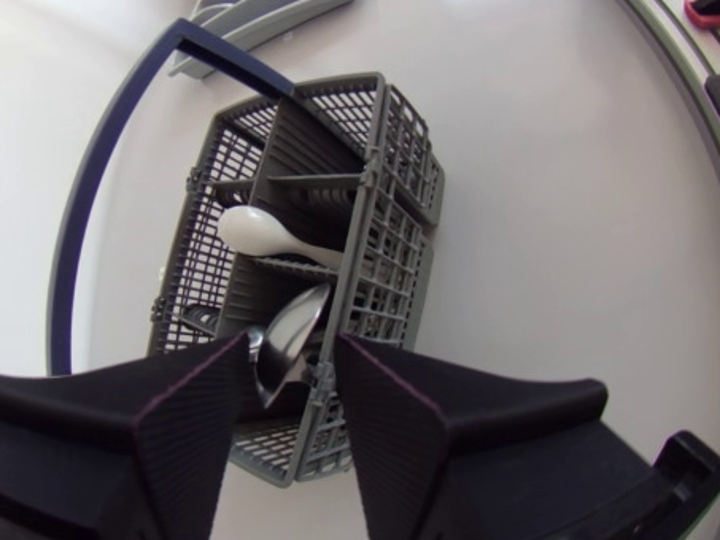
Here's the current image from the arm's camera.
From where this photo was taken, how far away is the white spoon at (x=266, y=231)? Roughly 0.192 meters.
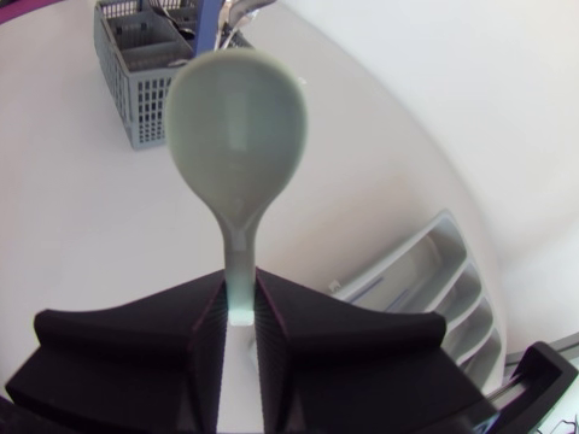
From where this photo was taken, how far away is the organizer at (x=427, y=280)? Roughly 0.377 meters.
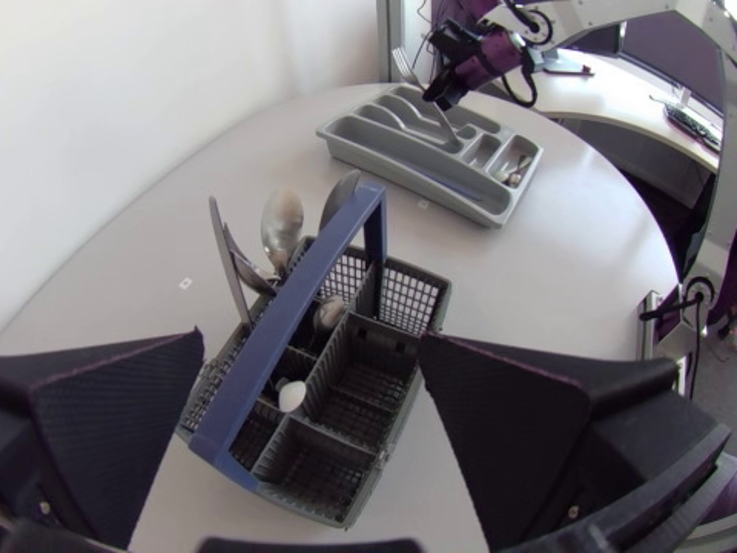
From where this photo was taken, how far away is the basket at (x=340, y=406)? Roughly 0.324 meters.
